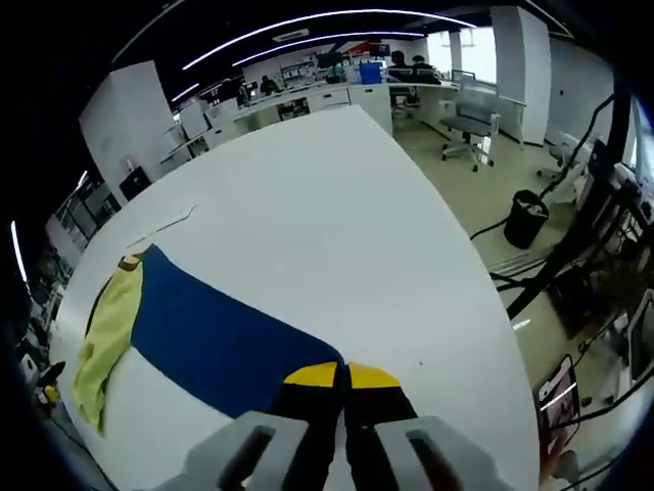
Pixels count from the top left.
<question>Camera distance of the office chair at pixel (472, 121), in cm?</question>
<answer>152.6</answer>
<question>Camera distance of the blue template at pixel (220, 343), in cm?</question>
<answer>17.2</answer>
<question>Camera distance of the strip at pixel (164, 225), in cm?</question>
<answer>40.2</answer>
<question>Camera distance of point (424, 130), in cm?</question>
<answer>255.3</answer>
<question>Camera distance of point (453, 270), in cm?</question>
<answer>19.2</answer>
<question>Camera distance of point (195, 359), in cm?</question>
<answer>16.1</answer>
